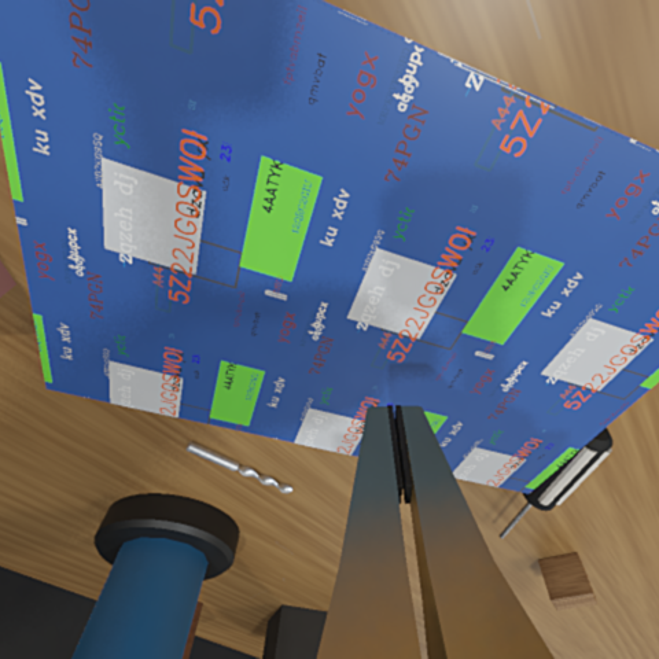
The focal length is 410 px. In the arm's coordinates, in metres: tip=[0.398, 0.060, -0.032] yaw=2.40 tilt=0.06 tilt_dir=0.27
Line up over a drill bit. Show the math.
Drill bit: pixel (235, 466)
Going straight down, the gripper lands at: (386, 316)
Gap right in the image ≈ -0.080 m
Gap up in the image ≈ -0.123 m
Image right, in the arm's axes = (cos(yaw), sin(yaw)) = (cos(2.40), sin(2.40)) = (-0.737, 0.675)
Image up, in the arm's axes = (-sin(yaw), cos(yaw)) = (-0.675, -0.737)
Move = gap right · image right + gap up · image up = -0.080 · (-0.737, 0.675) + (-0.123) · (-0.675, -0.737) = (0.142, 0.037) m
New position = tip + move = (0.398, 0.060) + (0.142, 0.037) = (0.540, 0.097) m
Distance to move = √(0.142² + 0.037²) = 0.147 m
Already lined up (within 0.02 m)? 0.147 ≥ 0.02, so no
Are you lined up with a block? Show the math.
Block: pixel (567, 581)
Going straight down, the gripper lands at: (386, 316)
Gap right in the image ≈ 0.139 m
Gap up in the image ≈ -0.244 m
Image right, in the arm's axes = (cos(yaw), sin(yaw)) = (cos(2.40), sin(2.40)) = (-0.737, 0.675)
Image up, in the arm's axes = (-sin(yaw), cos(yaw)) = (-0.675, -0.737)
Move = gap right · image right + gap up · image up = 0.139 · (-0.737, 0.675) + (-0.244) · (-0.675, -0.737) = (0.062, 0.274) m
New position = tip + move = (0.398, 0.060) + (0.062, 0.274) = (0.460, 0.334) m
Distance to move = √(0.062² + 0.274²) = 0.281 m
Lined up (within 0.02 m)? 0.281 ≥ 0.02, so no
